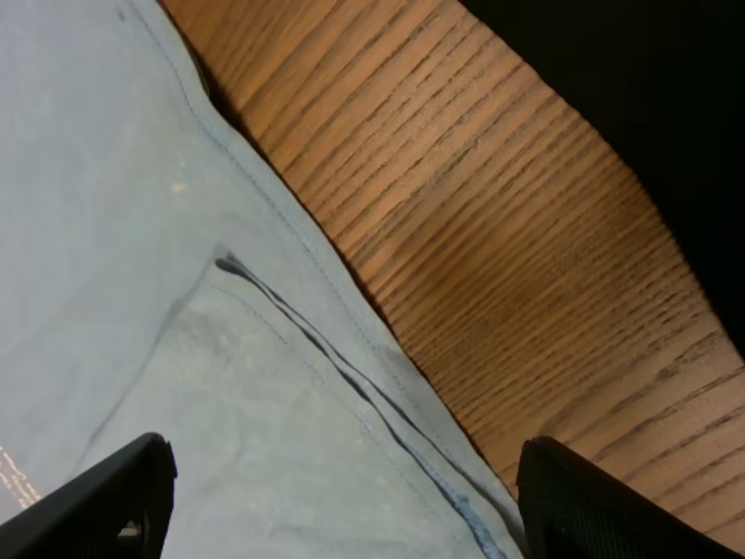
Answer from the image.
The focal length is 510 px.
left-right and up-down from the tool axis to the black cover at pixel (702, 79): Right: 0.098 meters, up: 0.064 meters
jaw tips to the black cover at pixel (702, 79) forward along the gripper's axis: 0.077 meters
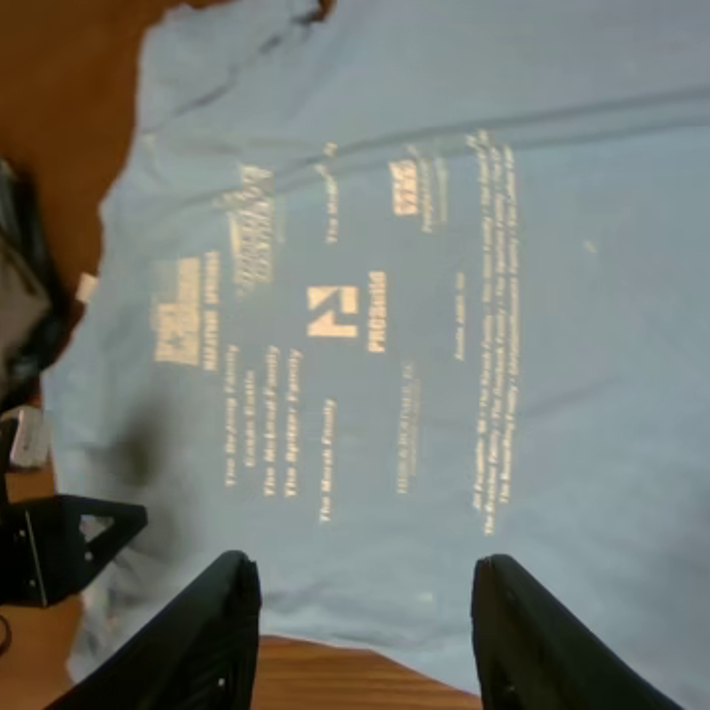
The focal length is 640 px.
jaw tips to the T-shirt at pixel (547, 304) forward along the gripper's axis: 0.289 meters
